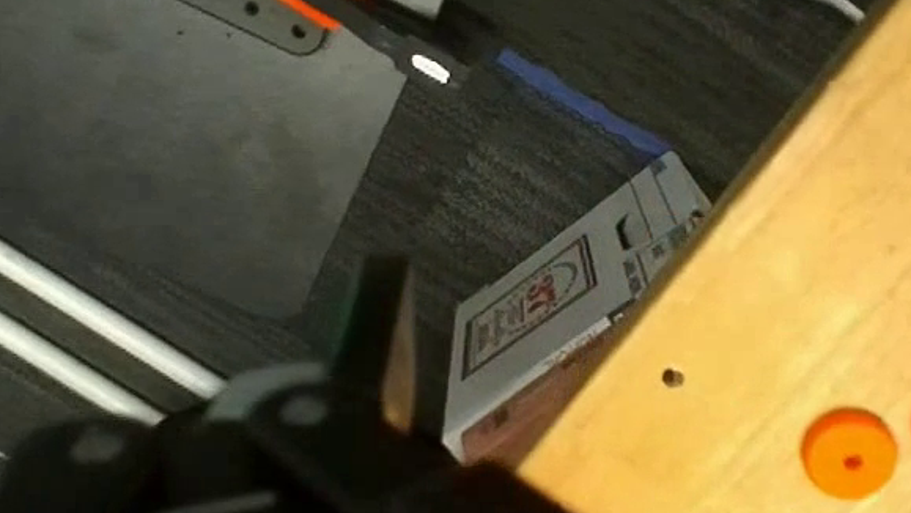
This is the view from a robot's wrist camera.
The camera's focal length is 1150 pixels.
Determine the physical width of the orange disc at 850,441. Approx. 3.7 centimetres.
